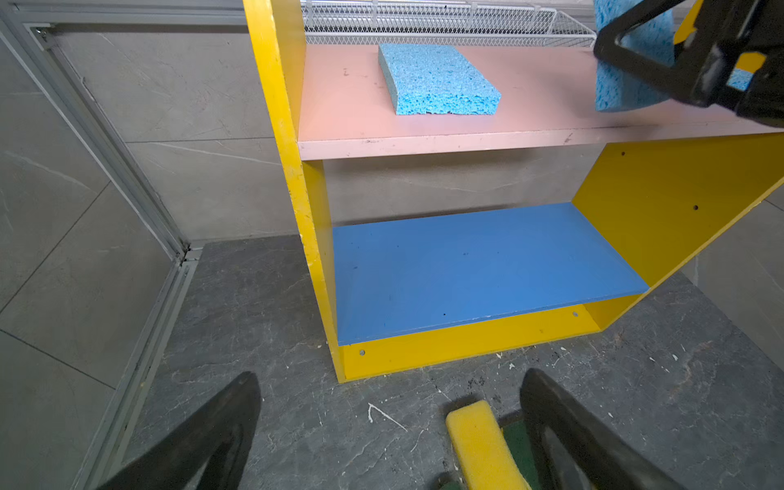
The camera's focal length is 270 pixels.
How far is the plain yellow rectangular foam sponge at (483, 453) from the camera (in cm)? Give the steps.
Physical size ≈ 7.0 cm
Opposite edges: (461, 465), (505, 443)
Size in pixels = √((505 − 461)² + (465 − 443)²) = 49 px
Depth = focal length × physical size / size in pixels = 270 × 7.0 / 49 = 38.6 cm
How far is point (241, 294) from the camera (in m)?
0.559
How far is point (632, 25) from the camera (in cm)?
15.9
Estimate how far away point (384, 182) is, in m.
0.649
